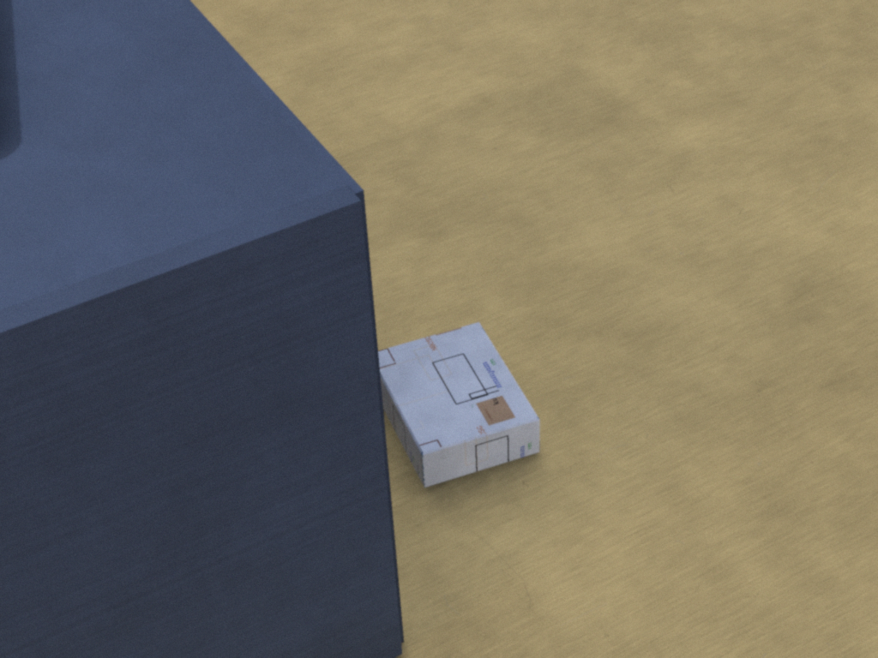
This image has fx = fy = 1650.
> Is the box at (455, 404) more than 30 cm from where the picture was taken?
Yes.
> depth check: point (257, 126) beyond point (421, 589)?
No.
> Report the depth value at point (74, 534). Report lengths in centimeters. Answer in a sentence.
The estimated depth of point (74, 534) from the camera is 53.3 cm.
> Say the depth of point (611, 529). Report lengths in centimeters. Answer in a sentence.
Measured from the camera, point (611, 529) is 70.8 cm away.
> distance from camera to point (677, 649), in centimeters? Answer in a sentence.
In camera coordinates, point (677, 649) has a depth of 65.9 cm.
